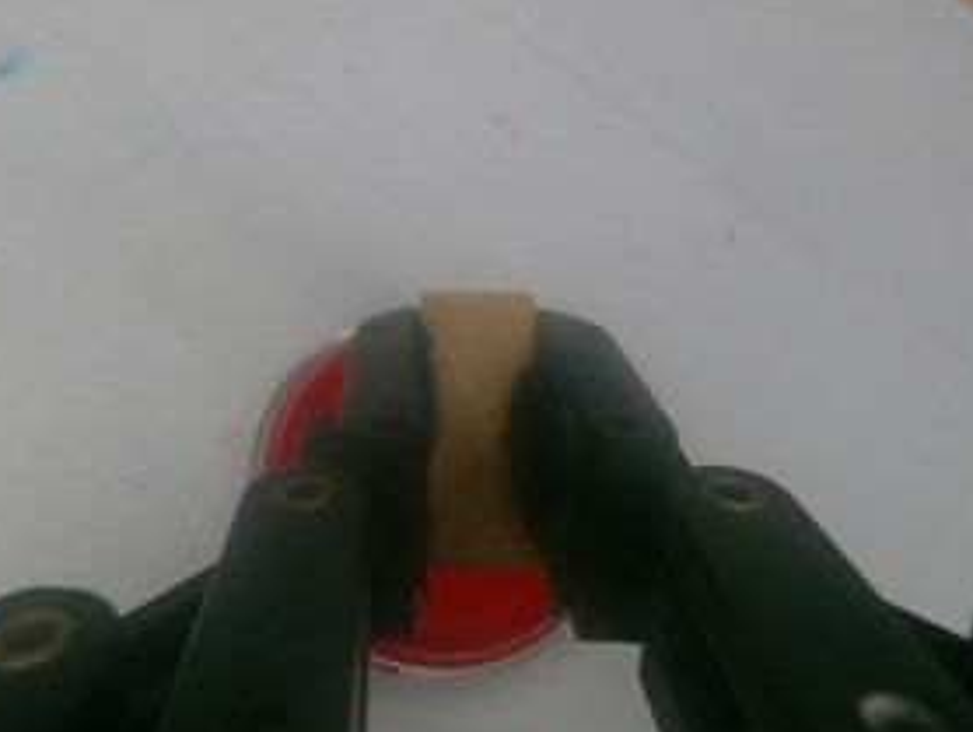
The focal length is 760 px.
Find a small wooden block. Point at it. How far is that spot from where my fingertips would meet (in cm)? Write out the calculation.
Where the fingertips would meet: at (471, 411), depth ≈ 11.2 cm
Small wooden block: at (481, 323), depth ≈ 10.2 cm
Ahead = object depth - fingertip depth = 10.2 - 11.2 = -1.0 cm
Right of the fingertips ≈ 0.1 cm
Down from the fingertips ≈ -1.3 cm
Distance = sqrt(ahead^2 + right^2 + down^2) = sqrt((-1.0)^2 + 0.1^2 + (-1.3)^2) = 1.6 cm
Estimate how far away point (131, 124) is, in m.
0.20
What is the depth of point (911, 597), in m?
0.19
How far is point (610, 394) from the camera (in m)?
0.09
